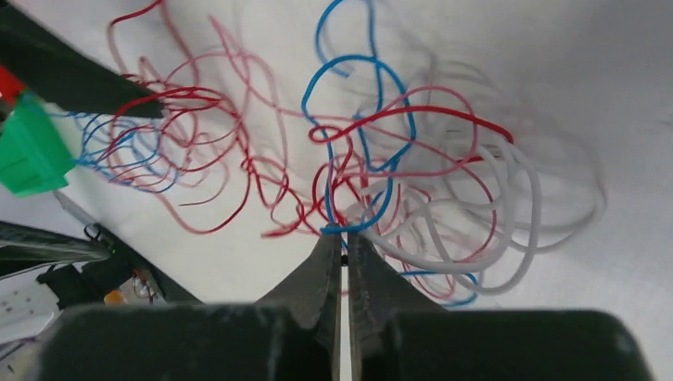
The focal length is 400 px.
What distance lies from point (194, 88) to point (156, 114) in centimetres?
4.2

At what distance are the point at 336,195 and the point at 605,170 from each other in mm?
127

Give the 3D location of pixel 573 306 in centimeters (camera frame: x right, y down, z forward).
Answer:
(9.6, 4.7, 15.9)

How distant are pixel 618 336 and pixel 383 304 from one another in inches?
1.86

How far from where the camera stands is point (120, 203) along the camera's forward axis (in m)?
0.53

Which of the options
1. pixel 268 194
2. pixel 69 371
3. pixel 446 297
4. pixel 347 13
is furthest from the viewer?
pixel 268 194

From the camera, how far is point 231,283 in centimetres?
41.9

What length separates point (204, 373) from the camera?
0.098ft

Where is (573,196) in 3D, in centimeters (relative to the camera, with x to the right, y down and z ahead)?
(8.1, 0.2, 13.4)

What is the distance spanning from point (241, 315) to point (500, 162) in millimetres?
130

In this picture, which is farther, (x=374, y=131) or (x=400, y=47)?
(x=374, y=131)

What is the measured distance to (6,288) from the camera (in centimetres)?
57.8

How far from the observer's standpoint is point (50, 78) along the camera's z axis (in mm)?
200

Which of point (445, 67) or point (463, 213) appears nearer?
point (445, 67)

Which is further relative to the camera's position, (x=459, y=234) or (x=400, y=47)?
(x=459, y=234)

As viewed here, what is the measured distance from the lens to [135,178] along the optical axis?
42.6cm

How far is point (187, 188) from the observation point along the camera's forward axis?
0.35 metres

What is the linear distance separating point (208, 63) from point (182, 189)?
0.17 metres

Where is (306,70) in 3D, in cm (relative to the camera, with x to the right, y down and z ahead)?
(-1.4, -5.5, 18.3)

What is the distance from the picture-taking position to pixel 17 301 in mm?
576

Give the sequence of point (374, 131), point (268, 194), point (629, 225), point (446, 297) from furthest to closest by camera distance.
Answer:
point (268, 194) → point (446, 297) → point (374, 131) → point (629, 225)

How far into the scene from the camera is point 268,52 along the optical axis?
19.2 cm

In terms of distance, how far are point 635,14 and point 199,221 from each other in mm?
354
